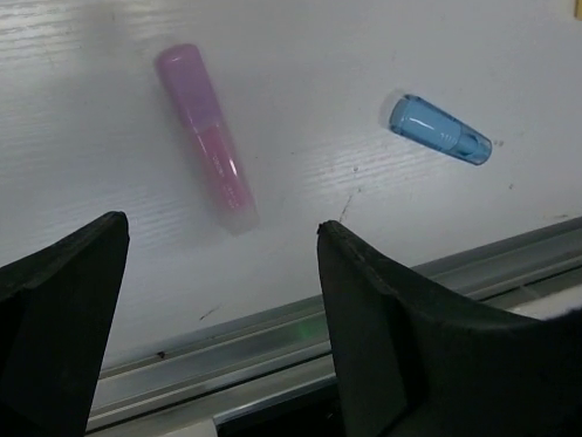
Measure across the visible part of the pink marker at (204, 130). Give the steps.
Actual size ≈ 12.2 cm
Endpoints: (172, 47), (243, 229)
Apparent size = √((243 - 172)² + (229 - 47)²) = 195 px
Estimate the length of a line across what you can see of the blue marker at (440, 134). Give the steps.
Actual size ≈ 2.4 cm
Endpoints: (433, 149), (450, 115)
Apparent size = √((450 - 433)² + (149 - 115)²) = 38 px
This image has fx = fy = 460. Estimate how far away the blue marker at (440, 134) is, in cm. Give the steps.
Distance from the camera = focal length × actual size / apparent size = 460 × 2.4 / 38 = 29.1 cm
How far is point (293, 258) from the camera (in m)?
0.317
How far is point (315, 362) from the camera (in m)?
0.365
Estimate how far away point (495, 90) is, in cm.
32.2
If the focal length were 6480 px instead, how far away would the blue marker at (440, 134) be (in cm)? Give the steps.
Distance from the camera = focal length × actual size / apparent size = 6480 × 2.4 / 38 = 409.3 cm
